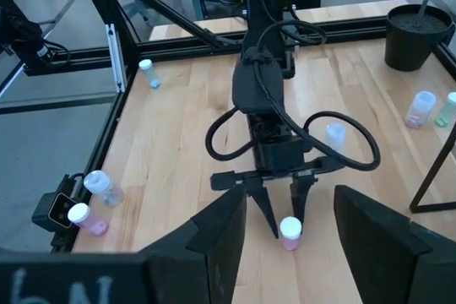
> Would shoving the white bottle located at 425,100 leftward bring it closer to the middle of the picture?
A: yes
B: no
A
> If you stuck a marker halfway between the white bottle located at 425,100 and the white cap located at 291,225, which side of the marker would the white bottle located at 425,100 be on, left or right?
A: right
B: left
A
